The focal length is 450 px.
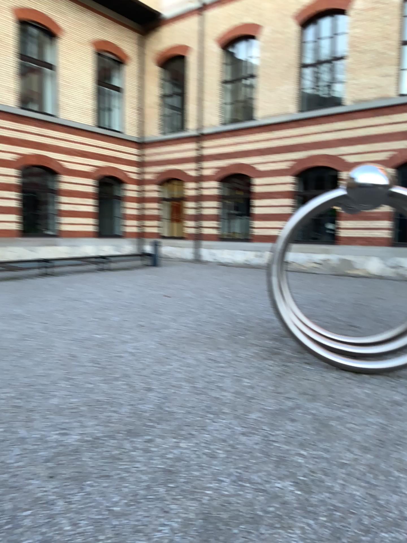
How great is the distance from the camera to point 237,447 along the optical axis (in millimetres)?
3117

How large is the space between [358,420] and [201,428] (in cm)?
128

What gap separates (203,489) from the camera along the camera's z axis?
2637 mm

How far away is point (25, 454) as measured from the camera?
2.97 m

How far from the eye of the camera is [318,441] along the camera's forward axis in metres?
3.23

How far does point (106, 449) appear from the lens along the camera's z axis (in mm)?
3039

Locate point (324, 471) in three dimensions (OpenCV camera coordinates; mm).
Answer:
(774, 1305, 2848)

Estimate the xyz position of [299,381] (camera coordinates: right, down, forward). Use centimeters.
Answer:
(96, 116, 446)

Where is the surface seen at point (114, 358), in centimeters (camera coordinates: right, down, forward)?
(-97, 102, 494)

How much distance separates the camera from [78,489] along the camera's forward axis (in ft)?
8.52

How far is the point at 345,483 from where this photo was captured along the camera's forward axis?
2717mm

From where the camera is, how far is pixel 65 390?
4051mm

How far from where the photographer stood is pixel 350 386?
171 inches

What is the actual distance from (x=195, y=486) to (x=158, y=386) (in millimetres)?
1601
